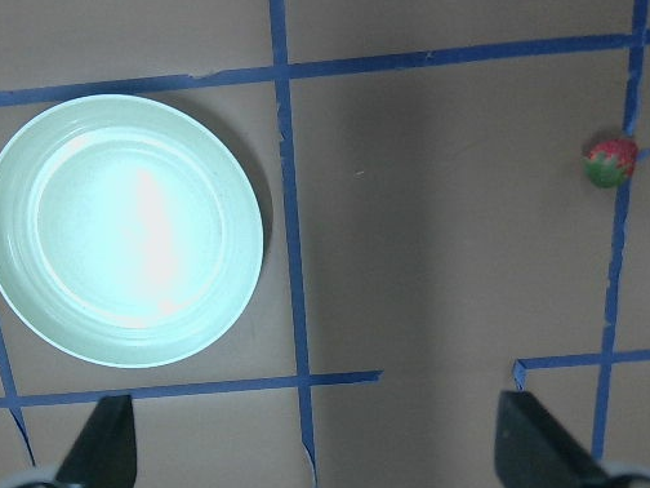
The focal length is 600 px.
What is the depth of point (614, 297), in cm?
46.1
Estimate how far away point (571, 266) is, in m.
0.452
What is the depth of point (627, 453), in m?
0.503
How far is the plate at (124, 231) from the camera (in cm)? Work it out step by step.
Actual size ~ 19.8 cm
Edge pixels: (122, 96), (122, 366)
Size in the image = 366 - 96 = 270 px
Distance from the camera = focal length * actual size / size in the image = 600 * 19.8 / 270 = 44.0 cm
